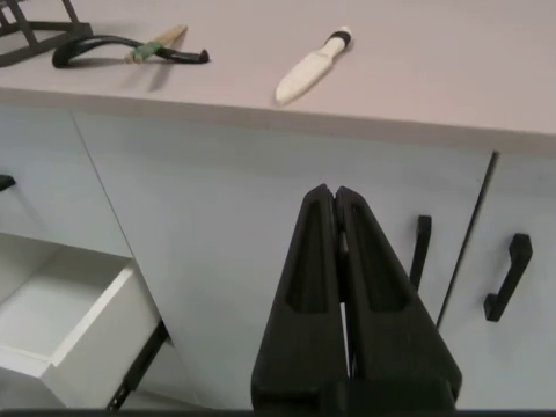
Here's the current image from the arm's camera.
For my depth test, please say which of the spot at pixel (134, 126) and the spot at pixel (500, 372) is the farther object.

The spot at pixel (500, 372)

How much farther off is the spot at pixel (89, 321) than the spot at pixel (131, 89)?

Roughly 135 mm

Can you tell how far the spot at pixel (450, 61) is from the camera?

Roughly 360 mm

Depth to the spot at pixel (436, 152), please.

Roughly 285 mm

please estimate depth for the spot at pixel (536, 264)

Roughly 323 mm

